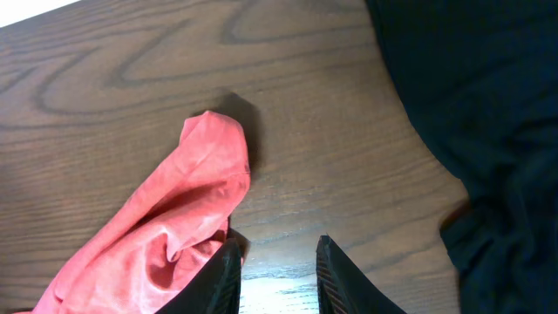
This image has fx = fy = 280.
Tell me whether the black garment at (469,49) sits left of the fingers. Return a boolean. false
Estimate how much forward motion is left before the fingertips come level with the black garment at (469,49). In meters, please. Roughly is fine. around 0.18 m
